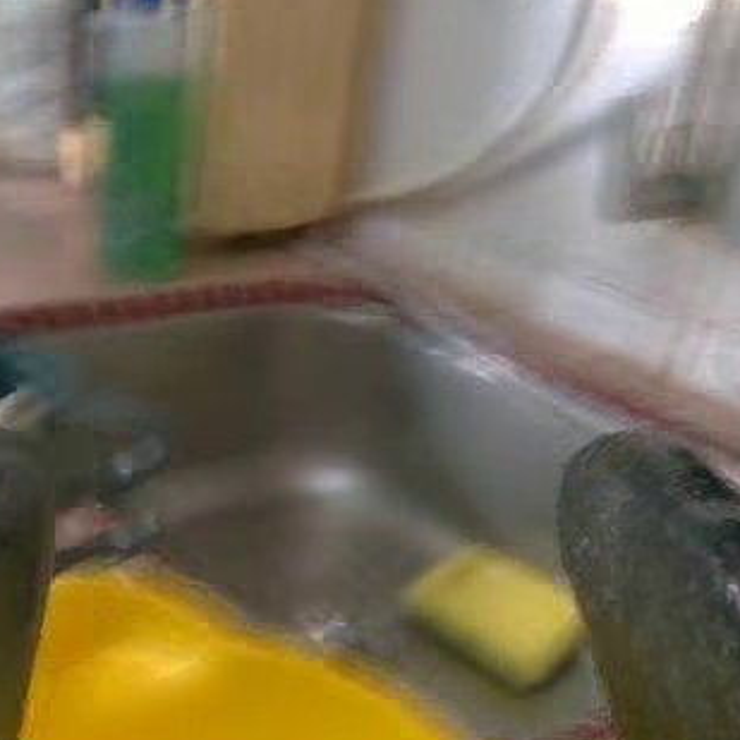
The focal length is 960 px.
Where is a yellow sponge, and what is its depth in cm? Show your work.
Pixel: (482, 599)
Endpoints: (437, 565), (564, 659)
Size in pixels = √((564 − 437)² + (659 − 565)²) = 158 px
True size ≈ 9.6 cm
Distance = focal length × true size / size in pixels = 960 × 9.6 / 158 = 58.3 cm
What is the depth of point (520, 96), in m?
0.670
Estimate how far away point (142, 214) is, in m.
0.638
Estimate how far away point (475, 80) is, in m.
0.699
